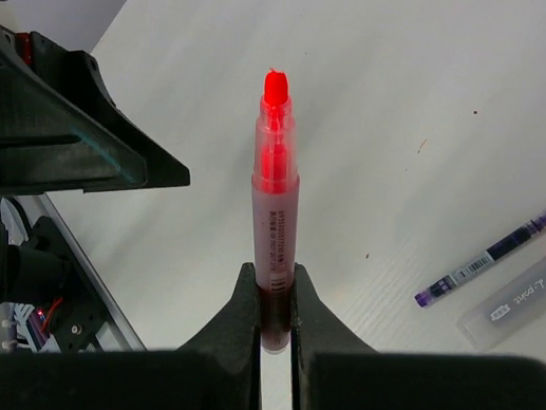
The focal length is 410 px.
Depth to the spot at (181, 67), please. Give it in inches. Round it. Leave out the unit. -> 20
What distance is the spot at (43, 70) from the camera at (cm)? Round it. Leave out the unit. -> 25
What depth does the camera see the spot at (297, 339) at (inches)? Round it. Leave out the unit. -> 3
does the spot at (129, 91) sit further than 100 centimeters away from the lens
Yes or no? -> No.
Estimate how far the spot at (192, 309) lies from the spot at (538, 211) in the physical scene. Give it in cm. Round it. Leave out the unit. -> 30
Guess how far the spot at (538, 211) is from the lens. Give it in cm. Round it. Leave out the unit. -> 27
